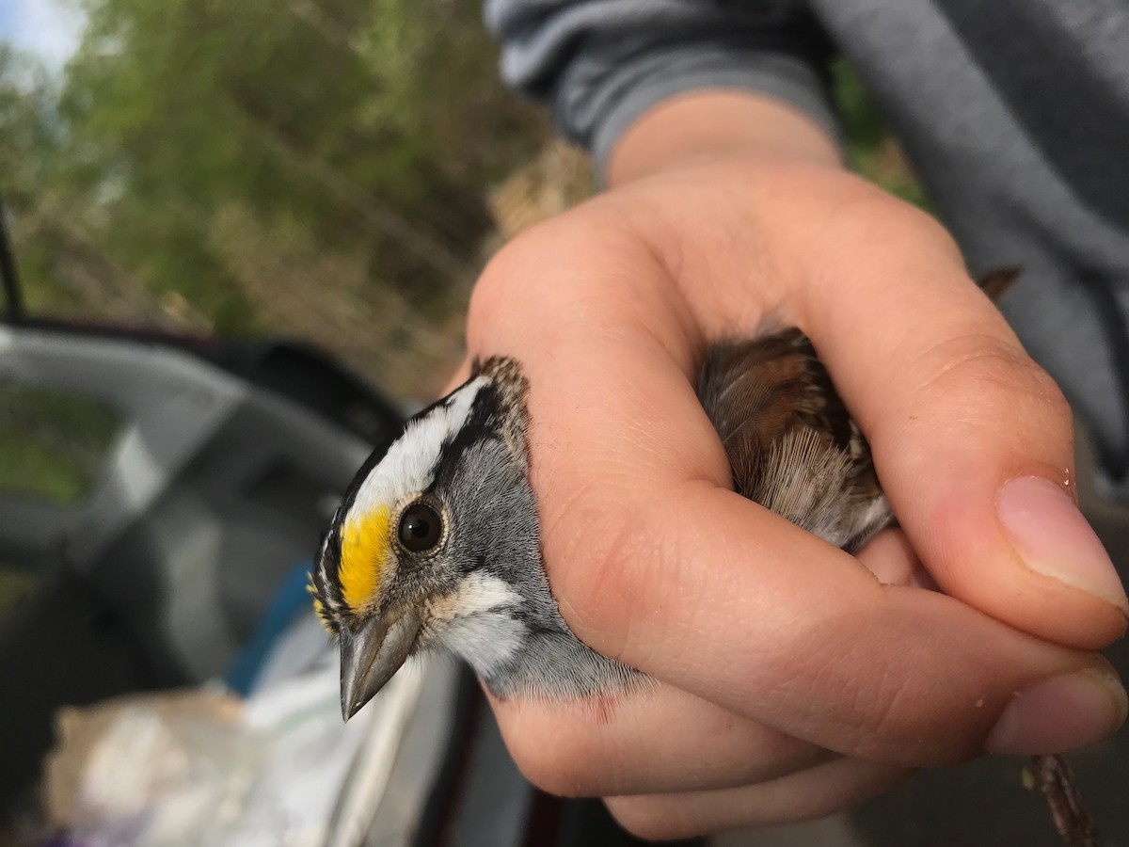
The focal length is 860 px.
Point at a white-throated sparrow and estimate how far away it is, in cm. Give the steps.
Location: (486, 540)
Edges: (317, 608), (1011, 275)
Apparent span = √((1011 − 317)² + (608 − 275)²) = 770 px
True span ≈ 10.5 cm
Depth = focal length × true span / apparent span = 860 × 10.5 / 770 = 11.7 cm
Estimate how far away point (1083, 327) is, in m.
0.14
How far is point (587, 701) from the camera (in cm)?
11.1
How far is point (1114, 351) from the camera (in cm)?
14.1
